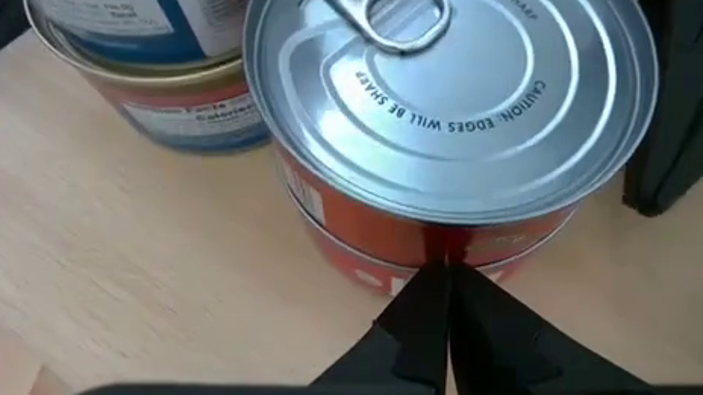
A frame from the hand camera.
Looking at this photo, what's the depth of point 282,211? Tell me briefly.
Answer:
The scene depth at point 282,211 is 0.159 metres.
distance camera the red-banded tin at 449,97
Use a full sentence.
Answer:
In camera coordinates, the red-banded tin at 449,97 has a depth of 0.093 metres.
